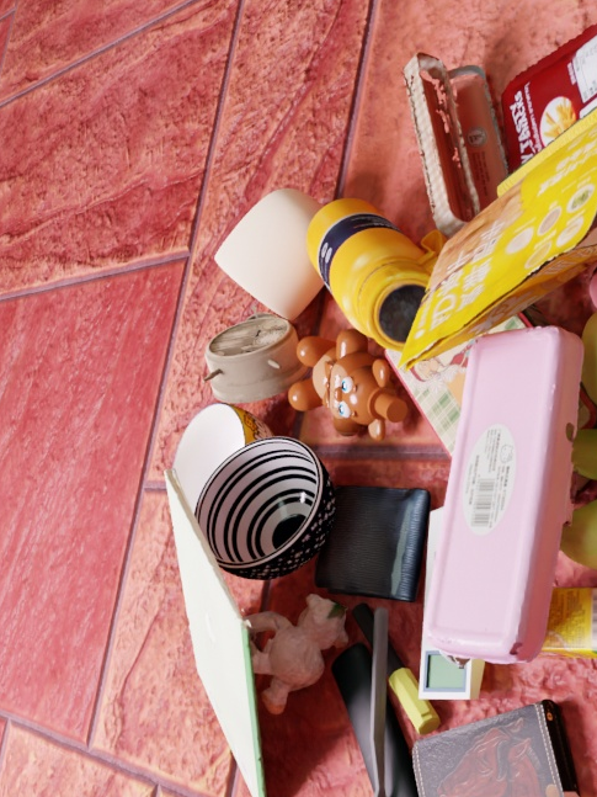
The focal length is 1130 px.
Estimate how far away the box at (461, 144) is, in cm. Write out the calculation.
Opposite edges: (416, 53), (452, 236)
Physical size parallel to the image plane ~ 15.0 cm
Size in the image = sqrt((452 - 416)**2 + (236 - 53)**2) = 187 px
Distance from the camera = focal length * physical size / size in the image = 1130 * 15.0 / 187 = 90.6 cm
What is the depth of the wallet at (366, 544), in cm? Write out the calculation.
Opposite edges: (317, 556), (425, 556)
Physical size parallel to the image plane ~ 8.7 cm
Size in the image = 425 - 317 = 108 px
Distance from the camera = focal length * physical size / size in the image = 1130 * 8.7 / 108 = 91.0 cm
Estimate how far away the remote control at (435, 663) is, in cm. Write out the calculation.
Opposite edges: (445, 508), (434, 700)
Physical size parallel to the image plane ~ 14.0 cm
Size in the image = sqrt((445 - 434)**2 + (700 - 508)**2) = 192 px
Distance from the camera = focal length * physical size / size in the image = 1130 * 14.0 / 192 = 82.4 cm
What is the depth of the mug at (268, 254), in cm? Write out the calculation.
Opposite edges: (319, 202), (250, 294)
Physical size parallel to the image plane ~ 10.7 cm
Size in the image = sqrt((319 - 250)**2 + (294 - 202)**2) = 115 px
Distance from the camera = focal length * physical size / size in the image = 1130 * 10.7 / 115 = 105.1 cm
